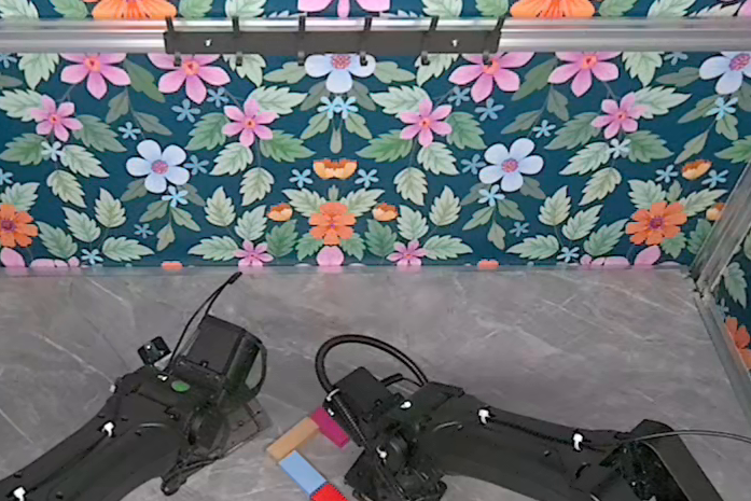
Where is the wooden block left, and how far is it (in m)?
(278, 451), 1.014 m
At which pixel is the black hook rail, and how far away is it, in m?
(303, 42), 0.933 m
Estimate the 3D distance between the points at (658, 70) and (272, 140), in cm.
50.7
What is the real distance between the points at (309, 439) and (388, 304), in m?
0.274
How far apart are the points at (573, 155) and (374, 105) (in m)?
0.297
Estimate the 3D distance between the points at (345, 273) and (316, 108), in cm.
29.0
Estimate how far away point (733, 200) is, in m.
1.157
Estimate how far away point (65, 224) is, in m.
1.192
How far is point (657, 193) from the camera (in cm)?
115.7
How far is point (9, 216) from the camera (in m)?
1.188
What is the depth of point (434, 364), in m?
1.119
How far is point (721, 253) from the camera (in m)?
1.217
